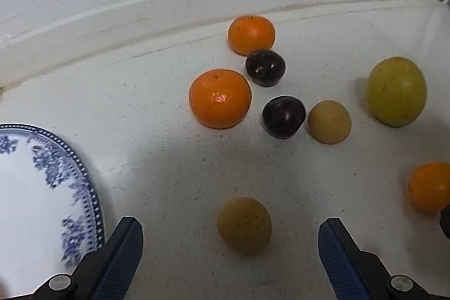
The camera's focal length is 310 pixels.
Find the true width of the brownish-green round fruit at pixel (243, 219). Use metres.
0.027 m
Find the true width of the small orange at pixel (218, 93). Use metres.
0.039 m
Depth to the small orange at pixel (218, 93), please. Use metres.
0.186 m
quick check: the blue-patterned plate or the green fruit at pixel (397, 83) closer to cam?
the blue-patterned plate
